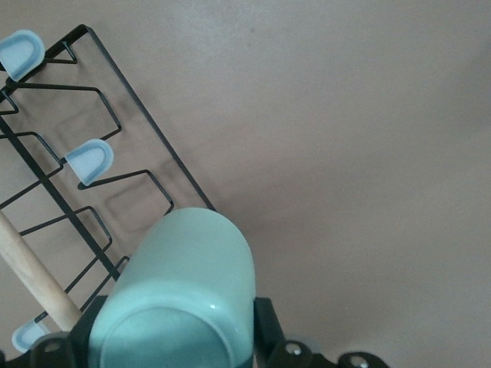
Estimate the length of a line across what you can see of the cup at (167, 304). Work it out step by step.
Physical size ≈ 5.6 cm
Edges: (104, 304), (252, 304)
Apparent size = 252 - 104 = 148 px
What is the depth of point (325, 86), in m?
0.312
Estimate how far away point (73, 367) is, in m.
0.103
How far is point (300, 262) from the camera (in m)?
0.354
